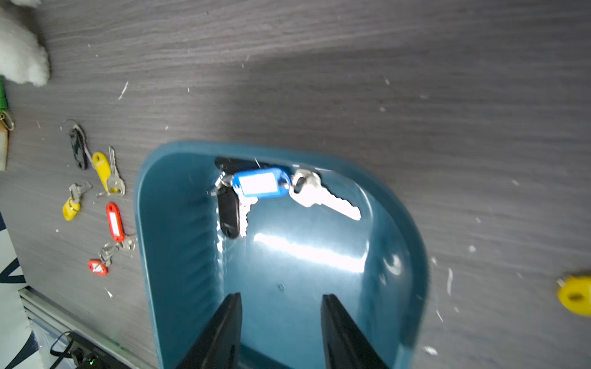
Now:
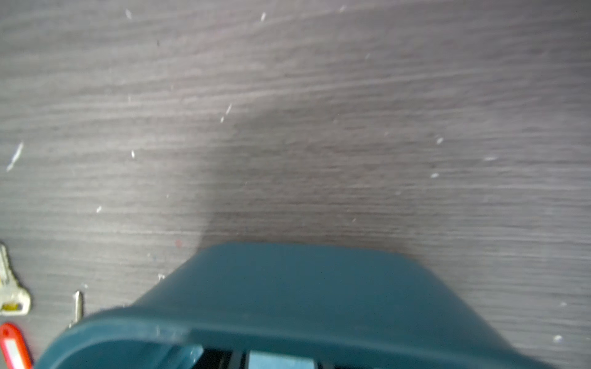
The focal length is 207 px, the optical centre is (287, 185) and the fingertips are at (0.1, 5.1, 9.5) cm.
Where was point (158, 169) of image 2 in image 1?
[202, 101]
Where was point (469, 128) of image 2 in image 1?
[409, 72]
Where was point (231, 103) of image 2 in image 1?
[249, 54]
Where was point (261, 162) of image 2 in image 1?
[265, 96]
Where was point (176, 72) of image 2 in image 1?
[217, 32]
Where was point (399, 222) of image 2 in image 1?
[355, 145]
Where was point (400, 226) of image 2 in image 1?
[356, 148]
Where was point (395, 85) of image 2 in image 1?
[357, 39]
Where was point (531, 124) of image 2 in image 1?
[456, 69]
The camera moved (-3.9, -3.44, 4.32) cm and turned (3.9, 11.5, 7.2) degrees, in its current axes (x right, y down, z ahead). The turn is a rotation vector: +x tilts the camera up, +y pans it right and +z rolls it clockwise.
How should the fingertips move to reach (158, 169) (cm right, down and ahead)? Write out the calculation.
Same point in image 1: (202, 101)
Lens distortion: small, but non-square pixels can throw off triangulation
Depth ≈ 11.3 cm
Right of the camera = (x − centre x) × depth ÷ focal length = (158 − 287) × 11.3 ÷ 207 = -7.0 cm
Down from the camera = (y − centre y) × depth ÷ focal length = (169 − 185) × 11.3 ÷ 207 = -0.9 cm
From the fingertips = (right, down, depth) − fingertips = (-7.0, -0.9, 11.3) − (0.1, 5.1, 9.5) = (-7.1, -6.0, 1.8) cm
Between the fingers? no
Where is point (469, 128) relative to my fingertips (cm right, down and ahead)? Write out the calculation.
Same point in image 1: (409, 72)
Lens distortion: small
Corrected for the turn = (409, 72) rotated by (-3.9, -11.5, -7.2) degrees = (343, 88)
Parallax in x = 343 − 469 = -126 px
Pixels from centre = 343 − 287 = 56 px
Depth = (focal length × move right − pixels from centre × move ahead) ÷ parallax = (207 × (-3.9) − 56 × 4.32) ÷ (-126) = (-807.3 − 241.92) ÷ (-126) = -1049.22 ÷ (-126) = 8.3 cm
Right of the camera = (x − centre x) × depth ÷ focal length = (469 − 287) × 8.3 ÷ 207 = 7.3 cm
Down from the camera = (y − centre y) × depth ÷ focal length = (128 − 185) × 8.3 ÷ 207 = -2.3 cm
From the fingertips = (right, down, depth) − fingertips = (7.3, -2.3, 8.3) − (0.1, 5.1, 9.5) = (7.2, -7.4, -1.2) cm
Between the fingers? no
